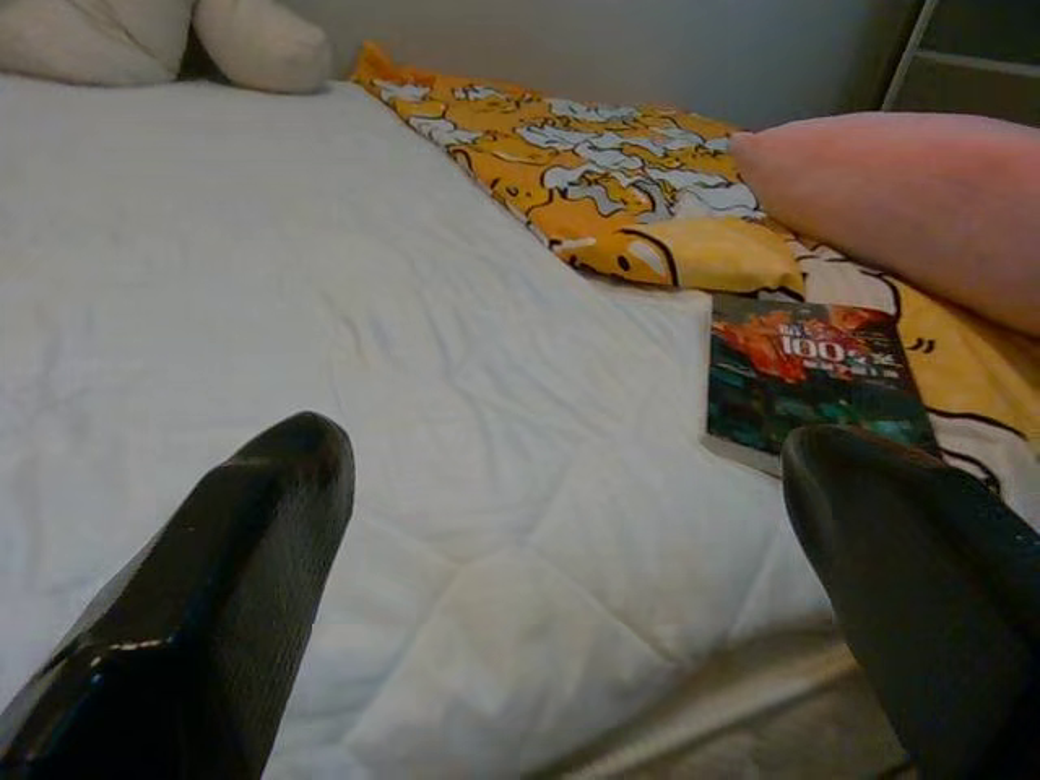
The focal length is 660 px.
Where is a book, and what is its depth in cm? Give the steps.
Location: (792, 366)
Edge pixels: (709, 383), (918, 395)
Span in the image = sqrt((918 - 709)**2 + (395 - 383)**2) = 209 px
Physical span ~ 15.0 cm
Depth = focal length * physical span / span in the image = 660 * 15.0 / 209 = 47.4 cm
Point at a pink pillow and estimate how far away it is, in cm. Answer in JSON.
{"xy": [927, 195], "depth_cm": 54.3}
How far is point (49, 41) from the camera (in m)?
0.918
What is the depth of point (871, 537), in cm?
7.9
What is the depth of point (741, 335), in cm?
51.0
